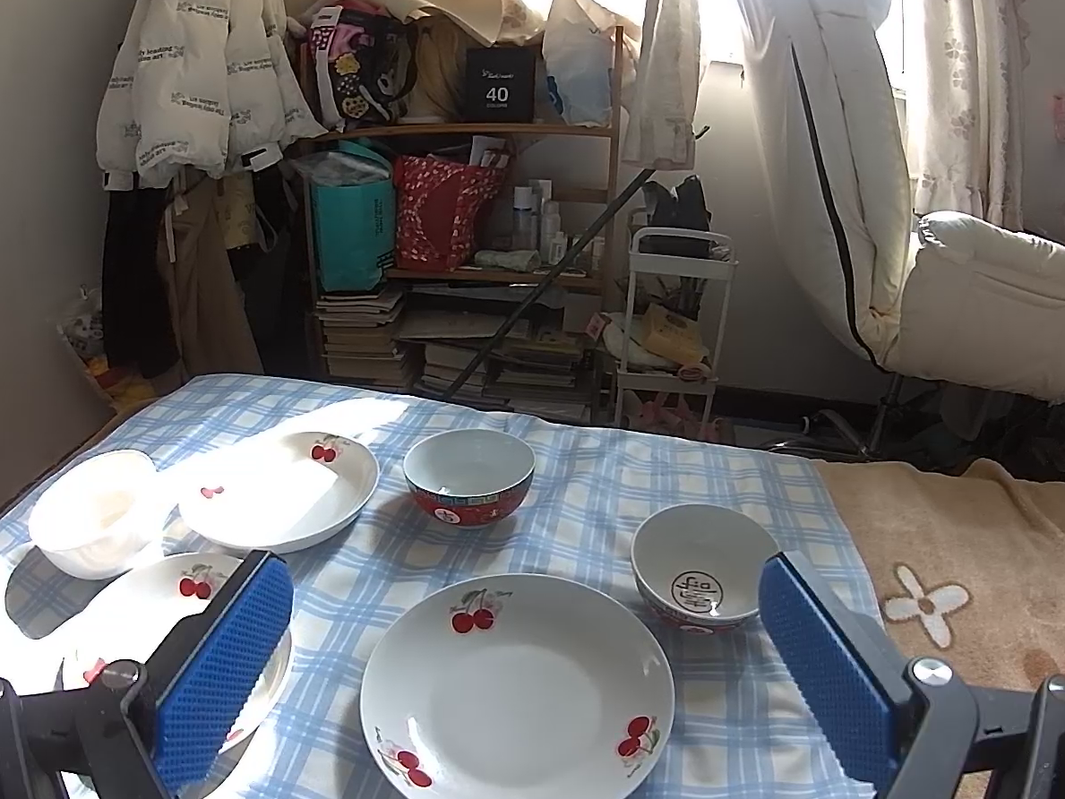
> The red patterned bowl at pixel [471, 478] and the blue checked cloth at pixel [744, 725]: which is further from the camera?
the red patterned bowl
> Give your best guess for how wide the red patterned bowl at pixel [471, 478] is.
10.9 cm
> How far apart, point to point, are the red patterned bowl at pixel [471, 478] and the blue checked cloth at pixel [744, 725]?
31.4 cm
